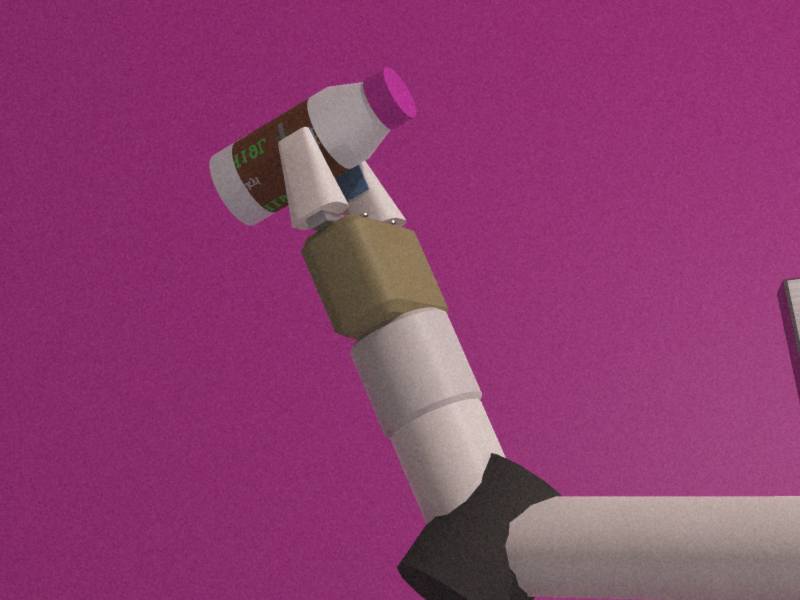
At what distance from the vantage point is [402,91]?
1.149m

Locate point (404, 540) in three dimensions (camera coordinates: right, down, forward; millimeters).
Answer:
(4, 227, 2087)

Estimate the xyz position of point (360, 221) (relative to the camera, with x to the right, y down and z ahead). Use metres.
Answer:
(-0.020, -0.039, 1.110)

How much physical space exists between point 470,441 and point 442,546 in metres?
0.056

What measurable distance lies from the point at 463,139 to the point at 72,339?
0.440m

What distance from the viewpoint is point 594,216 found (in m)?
2.202

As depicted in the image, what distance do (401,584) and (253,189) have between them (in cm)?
97.6

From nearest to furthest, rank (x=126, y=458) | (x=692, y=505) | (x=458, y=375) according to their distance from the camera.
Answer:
1. (x=692, y=505)
2. (x=458, y=375)
3. (x=126, y=458)

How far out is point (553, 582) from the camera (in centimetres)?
106.5

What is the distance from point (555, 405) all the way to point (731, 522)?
1.112 metres

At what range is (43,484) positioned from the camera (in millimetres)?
2107

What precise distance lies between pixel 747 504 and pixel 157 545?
3.732ft

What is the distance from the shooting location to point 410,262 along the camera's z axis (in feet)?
3.742

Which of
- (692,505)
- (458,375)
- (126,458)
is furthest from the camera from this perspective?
(126,458)

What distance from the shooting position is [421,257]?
1159mm

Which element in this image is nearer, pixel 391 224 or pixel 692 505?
pixel 692 505

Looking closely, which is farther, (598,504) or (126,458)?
(126,458)

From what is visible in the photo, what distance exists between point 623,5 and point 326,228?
48.40 inches

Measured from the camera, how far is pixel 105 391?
213.9 cm

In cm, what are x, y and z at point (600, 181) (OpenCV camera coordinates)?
(20.1, -11.9, 221.6)

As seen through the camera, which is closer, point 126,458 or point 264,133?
point 264,133

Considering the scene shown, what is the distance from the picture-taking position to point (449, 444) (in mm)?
1093

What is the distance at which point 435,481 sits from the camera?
3.582 feet
